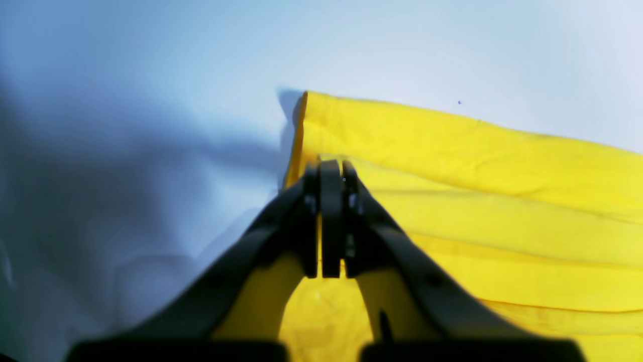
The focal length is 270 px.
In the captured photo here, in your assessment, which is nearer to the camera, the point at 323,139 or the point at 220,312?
the point at 220,312

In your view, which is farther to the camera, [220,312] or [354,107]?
[354,107]

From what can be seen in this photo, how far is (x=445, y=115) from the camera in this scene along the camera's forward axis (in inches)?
8.42

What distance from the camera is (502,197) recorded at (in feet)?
0.67

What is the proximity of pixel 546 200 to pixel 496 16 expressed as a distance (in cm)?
15.5

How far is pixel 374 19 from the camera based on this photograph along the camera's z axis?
213 millimetres

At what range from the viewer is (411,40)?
0.22m

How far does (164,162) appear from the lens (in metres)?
0.20

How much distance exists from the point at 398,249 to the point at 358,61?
0.18 metres

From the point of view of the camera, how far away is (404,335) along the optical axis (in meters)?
0.06

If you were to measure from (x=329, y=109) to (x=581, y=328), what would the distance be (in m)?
0.27

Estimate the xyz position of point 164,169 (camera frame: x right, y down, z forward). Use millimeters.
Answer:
(-120, -11, 200)

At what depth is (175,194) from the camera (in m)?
0.20

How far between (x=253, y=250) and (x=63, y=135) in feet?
0.71

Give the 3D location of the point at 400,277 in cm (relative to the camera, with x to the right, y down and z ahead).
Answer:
(1.7, 2.2, 6.3)

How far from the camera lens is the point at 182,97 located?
202 mm

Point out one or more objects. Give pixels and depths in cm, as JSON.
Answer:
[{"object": "shirt", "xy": [477, 201], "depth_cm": 20.1}]

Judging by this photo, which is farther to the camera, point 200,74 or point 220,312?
point 200,74
